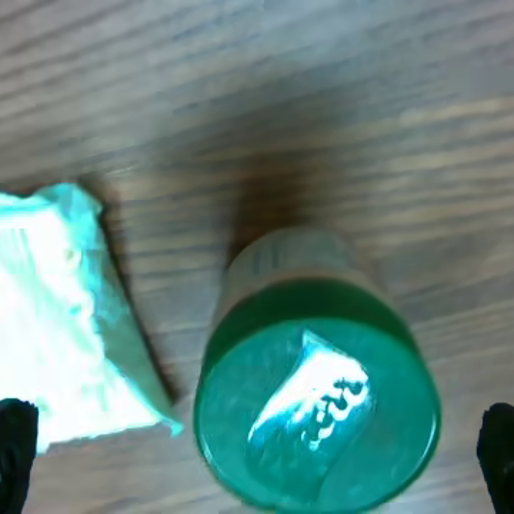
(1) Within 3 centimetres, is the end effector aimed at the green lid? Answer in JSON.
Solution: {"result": true}
